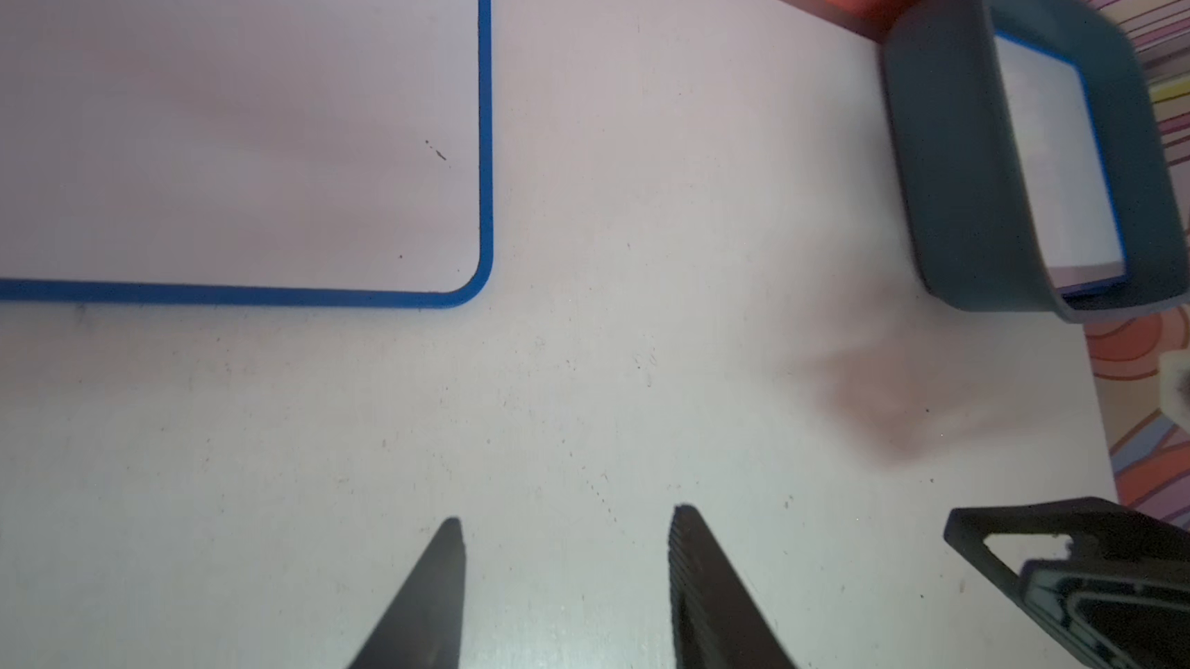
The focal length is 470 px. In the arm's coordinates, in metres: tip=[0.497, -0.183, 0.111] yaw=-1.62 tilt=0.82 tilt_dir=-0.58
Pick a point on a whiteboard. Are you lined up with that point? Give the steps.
Whiteboard: at (185, 105)
Where the gripper would land, going straight down: (434, 476)
Gap right in the image ≈ -0.089 m
Gap up in the image ≈ 0.116 m
Image right, in the arm's axes = (cos(yaw), sin(yaw)) = (cos(-1.62), sin(-1.62)) = (-0.049, -0.999)
Image up, in the arm's axes = (-sin(yaw), cos(yaw)) = (0.999, -0.049)
Move = gap right * image right + gap up * image up = -0.089 * (-0.049, -0.999) + 0.116 * (0.999, -0.049) = (0.120, 0.083) m
New position = tip + move = (0.497, -0.183) + (0.120, 0.083) = (0.617, -0.100) m
Length of the move = sqrt(0.120^2 + 0.083^2) = 0.146 m
Lined up (within 0.02 m)? 0.146 >= 0.02, so no
